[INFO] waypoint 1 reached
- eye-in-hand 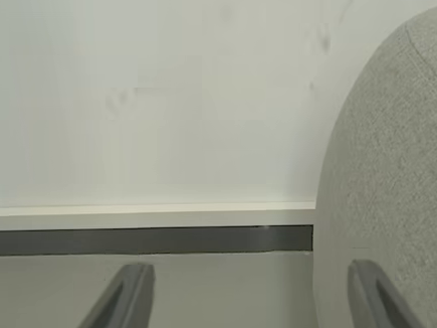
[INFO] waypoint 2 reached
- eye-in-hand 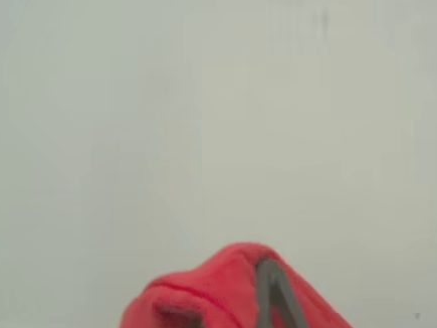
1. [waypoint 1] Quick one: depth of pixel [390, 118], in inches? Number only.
9.8
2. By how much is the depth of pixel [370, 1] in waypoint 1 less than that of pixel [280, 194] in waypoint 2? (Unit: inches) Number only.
6.0
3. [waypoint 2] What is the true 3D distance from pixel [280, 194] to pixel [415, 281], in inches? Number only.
7.8
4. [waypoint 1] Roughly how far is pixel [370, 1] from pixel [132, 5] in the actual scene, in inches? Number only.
8.1
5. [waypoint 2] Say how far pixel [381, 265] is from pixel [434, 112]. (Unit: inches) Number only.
7.4
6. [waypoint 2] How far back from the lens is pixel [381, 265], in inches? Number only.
22.5
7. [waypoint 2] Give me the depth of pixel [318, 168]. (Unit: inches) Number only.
22.6
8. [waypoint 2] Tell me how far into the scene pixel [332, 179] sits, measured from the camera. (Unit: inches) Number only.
22.5
